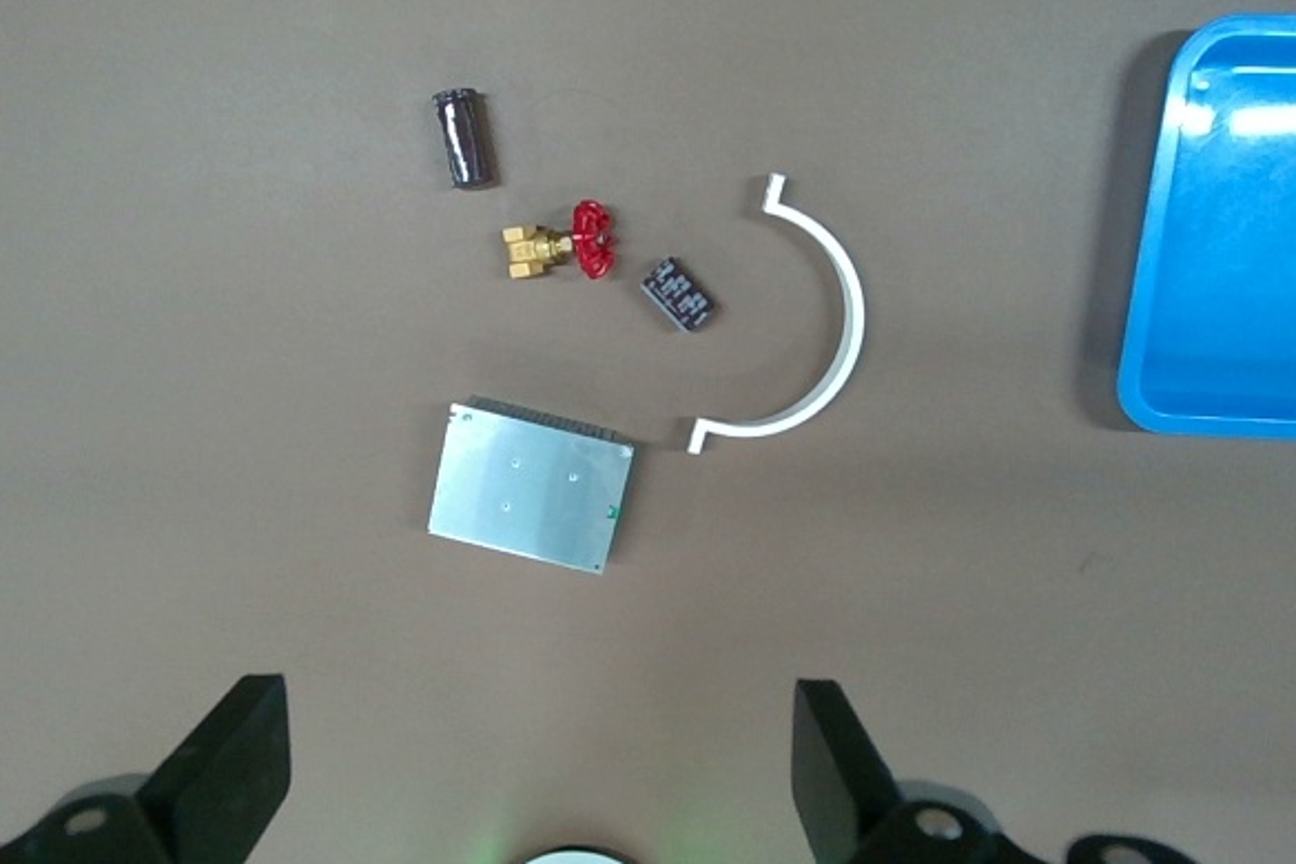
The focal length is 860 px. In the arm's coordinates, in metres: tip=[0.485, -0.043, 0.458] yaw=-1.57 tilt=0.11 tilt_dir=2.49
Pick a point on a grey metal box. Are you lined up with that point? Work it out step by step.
Grey metal box: pixel (530, 481)
Spot straight below the gripper: (623, 373)
Offset right in the image: about -0.065 m
Offset up in the image: about -0.071 m
Image right, in the arm's axes = (cos(yaw), sin(yaw)) = (cos(-1.57), sin(-1.57)) = (0.001, -1.000)
Image up, in the arm's axes = (-sin(yaw), cos(yaw)) = (1.000, 0.001)
Move = offset right * image right + offset up * image up = -0.065 * (0.001, -1.000) + (-0.071) * (1.000, 0.001) = (-0.071, 0.065) m
Target = tip + move = (0.485, -0.043) + (-0.071, 0.065) = (0.414, 0.022) m
Distance to move = sqrt((-0.071)^2 + 0.065^2) = 0.096 m
Lined up (within 0.02 m)? 0.096 >= 0.02, so no
